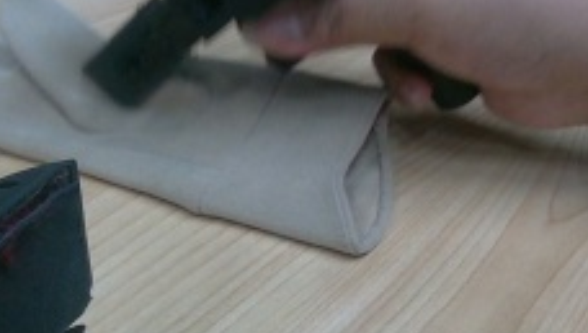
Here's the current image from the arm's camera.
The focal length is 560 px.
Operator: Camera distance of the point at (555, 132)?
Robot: 24.6 cm
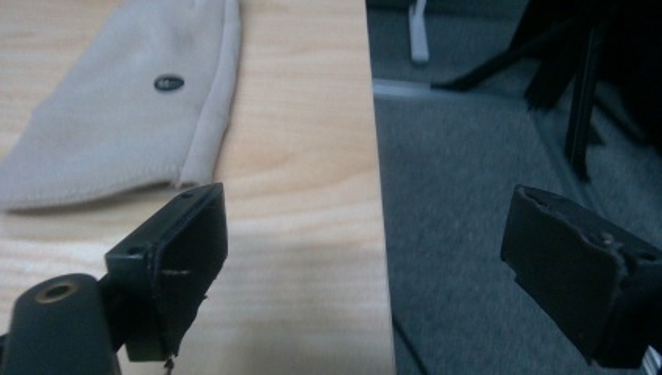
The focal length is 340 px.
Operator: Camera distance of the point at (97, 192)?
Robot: 13.4 cm
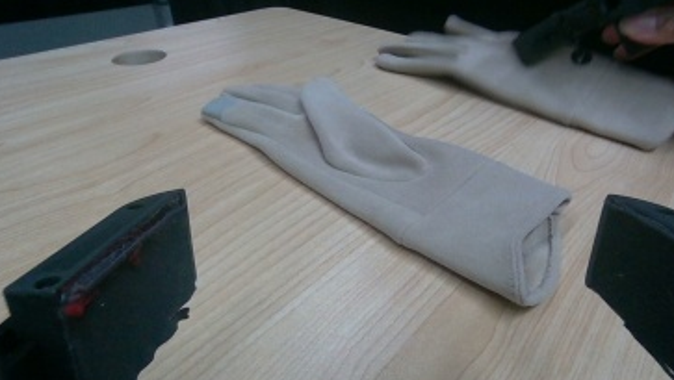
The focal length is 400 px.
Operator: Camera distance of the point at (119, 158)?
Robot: 25.0 cm
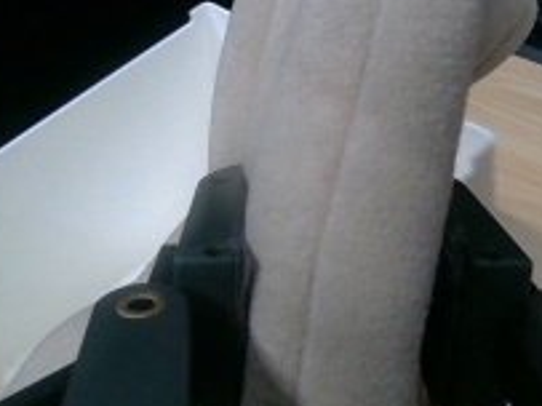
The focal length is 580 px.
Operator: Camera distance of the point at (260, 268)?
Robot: 7.7 cm
